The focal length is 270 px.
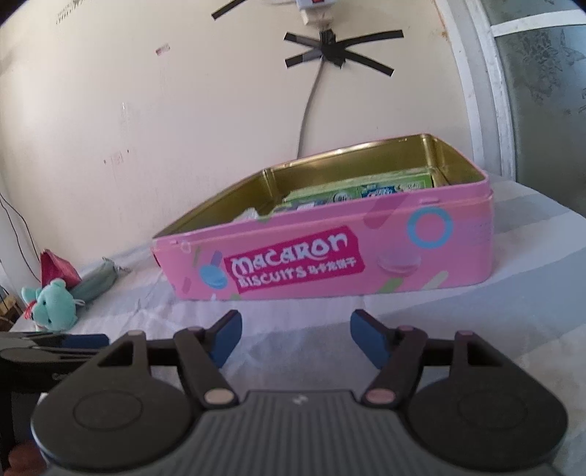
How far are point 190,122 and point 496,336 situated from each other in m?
0.55

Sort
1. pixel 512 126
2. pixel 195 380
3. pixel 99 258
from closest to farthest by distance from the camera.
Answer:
pixel 195 380 < pixel 512 126 < pixel 99 258

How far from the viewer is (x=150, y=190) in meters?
0.51

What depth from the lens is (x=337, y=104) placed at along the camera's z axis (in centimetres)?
43.3

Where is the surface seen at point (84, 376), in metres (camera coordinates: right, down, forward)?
(-0.059, 0.033, 0.051)

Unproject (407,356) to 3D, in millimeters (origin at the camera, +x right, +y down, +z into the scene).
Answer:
(32, 30, 75)

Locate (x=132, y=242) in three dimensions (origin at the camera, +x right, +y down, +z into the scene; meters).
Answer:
(-0.400, -0.032, 0.562)

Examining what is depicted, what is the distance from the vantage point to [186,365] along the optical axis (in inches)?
2.71

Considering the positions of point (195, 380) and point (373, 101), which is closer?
point (195, 380)

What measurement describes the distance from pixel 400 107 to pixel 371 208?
37.6 centimetres

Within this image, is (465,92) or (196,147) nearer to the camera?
(465,92)

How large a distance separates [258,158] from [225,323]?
0.43 meters

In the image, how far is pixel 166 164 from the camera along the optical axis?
0.48 meters

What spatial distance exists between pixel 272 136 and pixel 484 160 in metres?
0.40

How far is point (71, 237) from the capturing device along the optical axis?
0.55 meters

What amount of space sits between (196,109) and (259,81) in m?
0.13

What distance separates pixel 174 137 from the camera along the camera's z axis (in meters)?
0.46

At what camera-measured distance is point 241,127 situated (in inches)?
17.85

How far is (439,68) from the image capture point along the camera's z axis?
0.35 metres

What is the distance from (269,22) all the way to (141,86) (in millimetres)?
278

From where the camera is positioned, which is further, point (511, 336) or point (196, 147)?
point (196, 147)

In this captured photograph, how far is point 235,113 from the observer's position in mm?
440

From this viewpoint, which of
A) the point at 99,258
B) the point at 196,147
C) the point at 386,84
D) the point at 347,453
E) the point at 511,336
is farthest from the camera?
the point at 99,258
